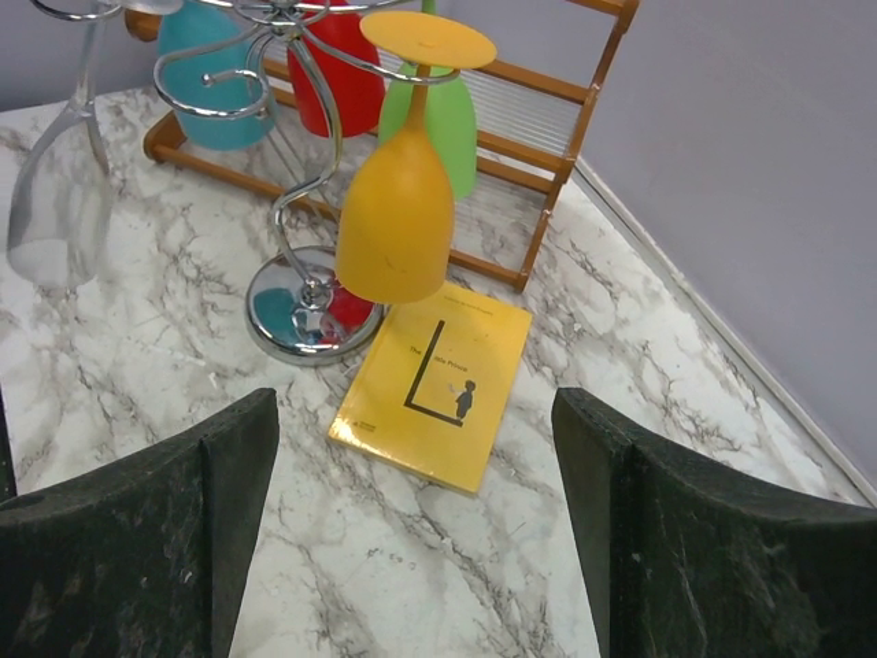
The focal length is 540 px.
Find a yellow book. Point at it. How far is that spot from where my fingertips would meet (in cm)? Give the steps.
Where the fingertips would meet: at (416, 397), depth ≈ 14.9 cm
Yellow book: at (425, 403), depth ≈ 52.9 cm
Ahead = object depth - fingertip depth = 52.9 - 14.9 = 38.0 cm
Right of the fingertips ≈ -0.8 cm
Down from the fingertips ≈ 5.2 cm
Total distance = √(ahead² + right² + down²) = √(38.0² + (-0.8)² + 5.2²) = 38.4 cm
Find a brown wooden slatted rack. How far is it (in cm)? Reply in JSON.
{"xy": [162, 144], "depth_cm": 66.1}
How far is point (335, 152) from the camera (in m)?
0.389
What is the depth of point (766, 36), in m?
0.512
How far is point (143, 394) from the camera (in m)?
0.514
